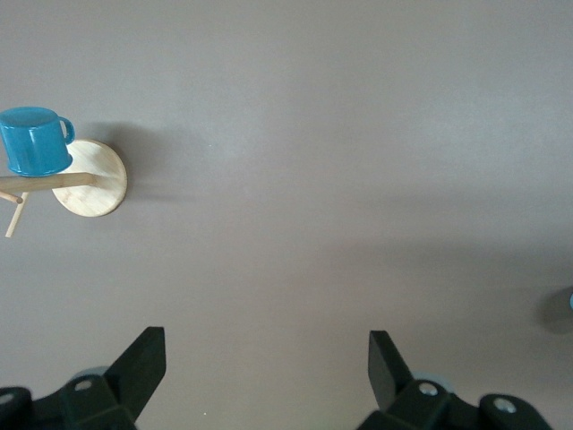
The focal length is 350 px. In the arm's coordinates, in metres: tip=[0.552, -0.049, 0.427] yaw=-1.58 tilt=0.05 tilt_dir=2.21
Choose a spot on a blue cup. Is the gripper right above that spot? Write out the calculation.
Blue cup: at (34, 139)
Spot straight below the gripper: (293, 225)
Offset right in the image ≈ -0.321 m
Offset up in the image ≈ 0.134 m
Image right, in the arm's axes = (cos(yaw), sin(yaw)) = (cos(-1.58), sin(-1.58)) = (-0.009, -1.000)
Image up, in the arm's axes = (-sin(yaw), cos(yaw)) = (1.000, -0.009)
Move = offset right · image right + offset up · image up = -0.321 · (-0.009, -1.000) + 0.134 · (1.000, -0.009) = (0.137, 0.320) m
New position = tip + move = (0.552, -0.049) + (0.137, 0.320) = (0.689, 0.271) m
Distance to move = √(0.137² + 0.320²) = 0.348 m
Lined up (within 0.02 m)? 0.348 ≥ 0.02, so no
